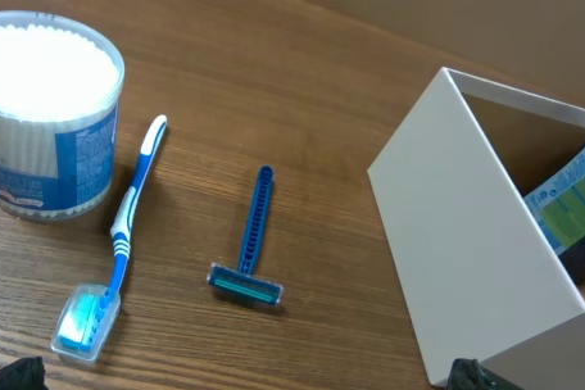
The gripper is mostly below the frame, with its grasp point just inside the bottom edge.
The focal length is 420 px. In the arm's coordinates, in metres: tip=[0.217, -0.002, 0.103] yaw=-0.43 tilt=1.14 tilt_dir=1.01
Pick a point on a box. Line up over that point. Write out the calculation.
Box: at (562, 335)
Going straight down, the gripper lands: below the picture
Error right in the picture ~ 0.161 m
Error up in the picture ~ 0.047 m
Picture right, in the arm's axes = (cos(yaw), sin(yaw)) = (cos(-0.43), sin(-0.43)) = (0.909, -0.417)
Picture up, in the arm's axes = (-sin(yaw), cos(yaw)) = (0.417, 0.909)
Move = error right * picture right + error up * picture up = 0.161 * (0.909, -0.417) + 0.047 * (0.417, 0.909) = (0.166, -0.024) m
Target = tip + move = (0.217, -0.002) + (0.166, -0.024) = (0.383, -0.026) m
Distance to move = sqrt(0.166**2 + (-0.024)**2) = 0.168 m
Already lined up (within 0.02 m)? 0.168 >= 0.02, so no
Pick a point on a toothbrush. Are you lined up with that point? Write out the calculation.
Toothbrush: at (89, 314)
Going straight down, the gripper lands: below the picture
Error right in the picture ~ -0.048 m
Error up in the picture ~ 0.059 m
Picture right, in the arm's axes = (cos(yaw), sin(yaw)) = (cos(-0.43), sin(-0.43)) = (0.909, -0.417)
Picture up, in the arm's axes = (-sin(yaw), cos(yaw)) = (0.417, 0.909)
Move = error right * picture right + error up * picture up = -0.048 * (0.909, -0.417) + 0.059 * (0.417, 0.909) = (-0.019, 0.074) m
Target = tip + move = (0.217, -0.002) + (-0.019, 0.074) = (0.198, 0.072) m
Distance to move = sqrt((-0.019)**2 + 0.074**2) = 0.076 m
Lined up (within 0.02 m)? 0.076 >= 0.02, so no
